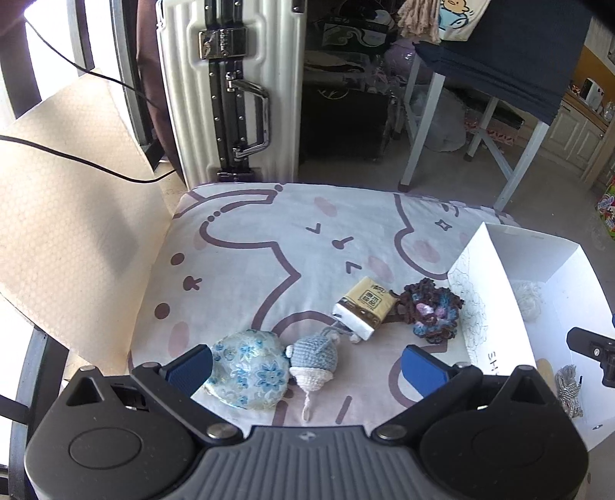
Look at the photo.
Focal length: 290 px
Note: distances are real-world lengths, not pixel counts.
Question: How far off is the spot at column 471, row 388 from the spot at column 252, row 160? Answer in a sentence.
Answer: The Euclidean distance from the spot at column 252, row 160 to the spot at column 471, row 388 measures 0.49 metres.

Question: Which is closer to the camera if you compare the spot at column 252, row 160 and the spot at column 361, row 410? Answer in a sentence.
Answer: Of the spot at column 361, row 410 and the spot at column 252, row 160, the one nearer the lens is the spot at column 361, row 410.

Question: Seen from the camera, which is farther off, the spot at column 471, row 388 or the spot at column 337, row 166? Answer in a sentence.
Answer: When the spot at column 471, row 388 and the spot at column 337, row 166 are compared by camera distance, the farther is the spot at column 337, row 166.

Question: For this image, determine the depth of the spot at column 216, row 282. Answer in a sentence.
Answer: The distance between the lens and the spot at column 216, row 282 is 0.37 metres.

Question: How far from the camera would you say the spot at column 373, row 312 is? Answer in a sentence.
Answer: Along the camera's viewing axis, the spot at column 373, row 312 is 0.32 metres out.

